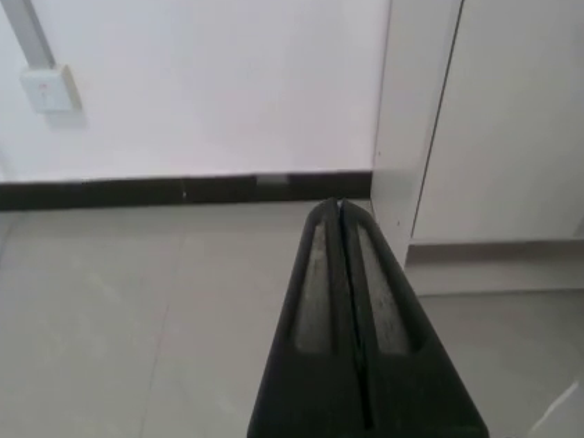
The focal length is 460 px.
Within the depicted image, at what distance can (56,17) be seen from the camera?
2.165 ft

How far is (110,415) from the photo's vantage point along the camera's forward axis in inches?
23.32

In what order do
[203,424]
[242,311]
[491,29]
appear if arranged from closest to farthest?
[491,29] < [203,424] < [242,311]

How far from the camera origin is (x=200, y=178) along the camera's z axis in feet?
2.75

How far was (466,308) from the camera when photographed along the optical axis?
710 mm

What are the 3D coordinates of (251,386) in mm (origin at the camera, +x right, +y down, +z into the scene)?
(-55, 229, 615)

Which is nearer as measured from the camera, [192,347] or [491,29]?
[491,29]

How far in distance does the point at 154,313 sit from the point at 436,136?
0.48 metres

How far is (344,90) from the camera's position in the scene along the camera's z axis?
0.75 metres

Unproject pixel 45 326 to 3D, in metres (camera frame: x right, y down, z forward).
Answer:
(-0.376, 0.164, 0.691)

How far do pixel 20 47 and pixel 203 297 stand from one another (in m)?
0.46

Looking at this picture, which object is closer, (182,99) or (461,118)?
(461,118)

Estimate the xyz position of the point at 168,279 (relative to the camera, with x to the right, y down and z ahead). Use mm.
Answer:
(-205, 101, 754)

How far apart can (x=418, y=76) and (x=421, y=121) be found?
0.05 m

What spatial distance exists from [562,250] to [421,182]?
1.268 feet

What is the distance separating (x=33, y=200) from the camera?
849 millimetres

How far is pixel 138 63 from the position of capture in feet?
2.31

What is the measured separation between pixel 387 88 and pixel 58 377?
0.64m

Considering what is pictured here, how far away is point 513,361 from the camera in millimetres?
644

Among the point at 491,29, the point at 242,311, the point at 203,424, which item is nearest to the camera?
the point at 491,29

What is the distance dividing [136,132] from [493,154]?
0.56 m

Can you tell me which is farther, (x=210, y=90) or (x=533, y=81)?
(x=210, y=90)

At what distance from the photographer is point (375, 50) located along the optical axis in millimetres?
709
